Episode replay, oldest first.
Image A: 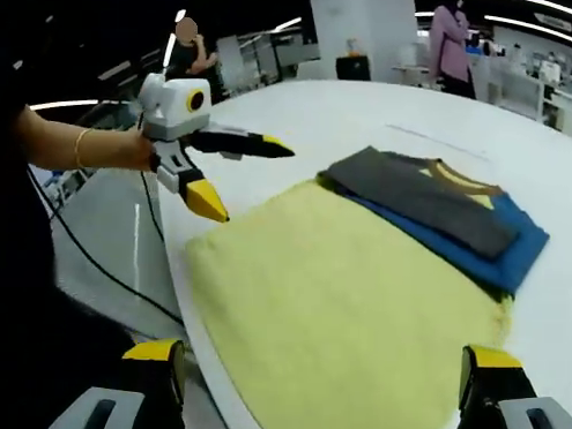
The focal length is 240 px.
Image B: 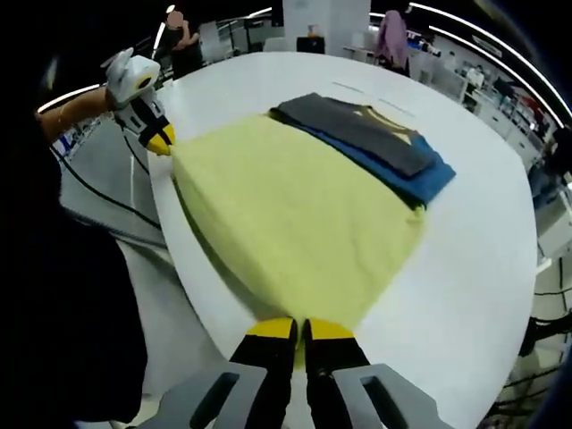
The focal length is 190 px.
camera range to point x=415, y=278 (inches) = 6
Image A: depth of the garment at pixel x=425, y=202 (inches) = 11
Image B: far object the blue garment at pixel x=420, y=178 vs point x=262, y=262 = blue garment at pixel x=420, y=178
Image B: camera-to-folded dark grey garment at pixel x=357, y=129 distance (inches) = 11
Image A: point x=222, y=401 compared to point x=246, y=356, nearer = point x=222, y=401
